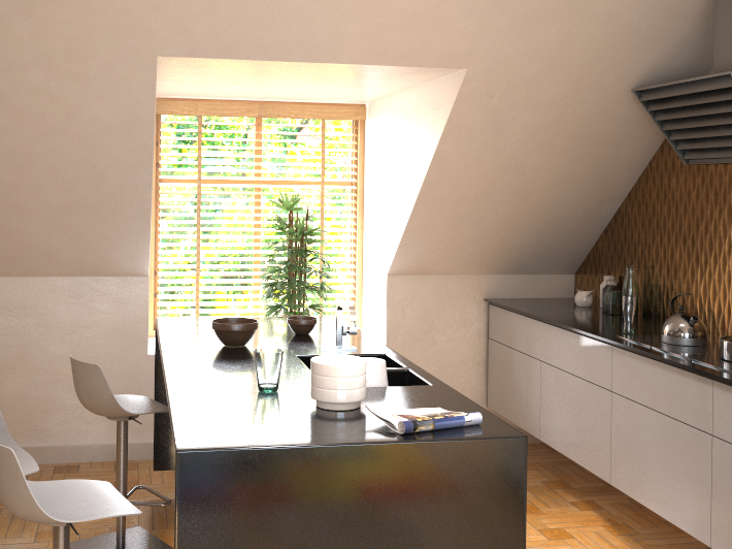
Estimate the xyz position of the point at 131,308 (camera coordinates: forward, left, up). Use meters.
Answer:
(5.34, 1.38, -0.20)

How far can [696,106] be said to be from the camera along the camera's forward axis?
14.1 ft

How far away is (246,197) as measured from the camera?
612 centimetres

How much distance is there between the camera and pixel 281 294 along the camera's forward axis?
5.61 metres

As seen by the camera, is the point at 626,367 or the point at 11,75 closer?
the point at 11,75

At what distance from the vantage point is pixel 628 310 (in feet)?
14.9

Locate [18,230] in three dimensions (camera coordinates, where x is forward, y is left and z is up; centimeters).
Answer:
(482, 187, 23)

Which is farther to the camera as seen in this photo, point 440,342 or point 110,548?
point 440,342

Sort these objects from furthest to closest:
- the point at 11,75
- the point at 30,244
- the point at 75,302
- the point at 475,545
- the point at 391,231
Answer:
the point at 391,231
the point at 75,302
the point at 30,244
the point at 11,75
the point at 475,545

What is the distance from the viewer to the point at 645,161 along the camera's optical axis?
16.8 feet

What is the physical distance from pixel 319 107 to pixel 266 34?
210 cm

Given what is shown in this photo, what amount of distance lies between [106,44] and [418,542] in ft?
8.09

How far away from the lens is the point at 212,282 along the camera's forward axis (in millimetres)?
5998

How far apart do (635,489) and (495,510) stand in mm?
1771

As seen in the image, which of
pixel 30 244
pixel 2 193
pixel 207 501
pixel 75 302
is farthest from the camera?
pixel 75 302

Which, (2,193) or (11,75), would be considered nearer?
(11,75)

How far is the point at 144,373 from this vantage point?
5.40 m

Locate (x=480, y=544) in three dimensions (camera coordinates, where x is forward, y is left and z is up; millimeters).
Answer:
(2697, -323, -760)

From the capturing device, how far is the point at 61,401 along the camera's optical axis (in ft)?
17.4

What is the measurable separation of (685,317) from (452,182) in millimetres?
1420

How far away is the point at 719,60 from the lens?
4.02 meters

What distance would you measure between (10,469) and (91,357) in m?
2.76

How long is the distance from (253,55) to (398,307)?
7.24 ft
